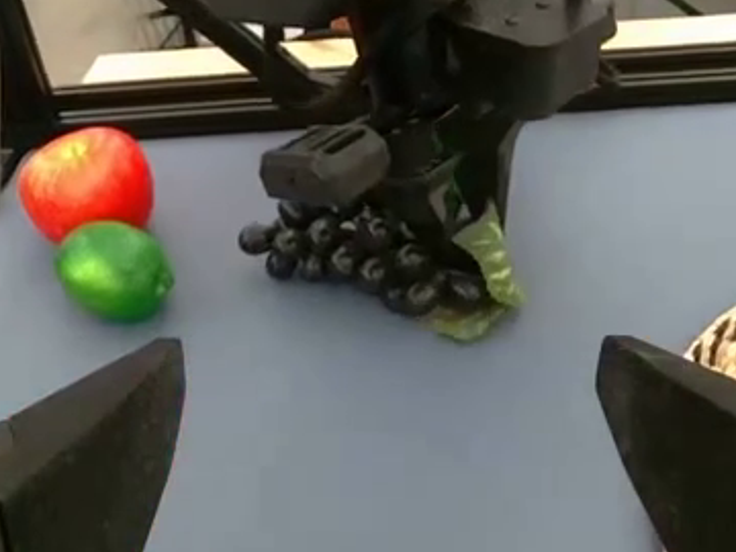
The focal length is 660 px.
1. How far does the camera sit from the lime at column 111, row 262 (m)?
I'd estimate 0.328 m.
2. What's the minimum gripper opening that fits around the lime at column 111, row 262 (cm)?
roughly 6.0 cm
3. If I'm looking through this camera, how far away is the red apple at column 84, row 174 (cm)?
Somewhere near 36.4 cm.
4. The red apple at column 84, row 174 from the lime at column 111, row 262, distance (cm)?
About 6.5 cm apart.
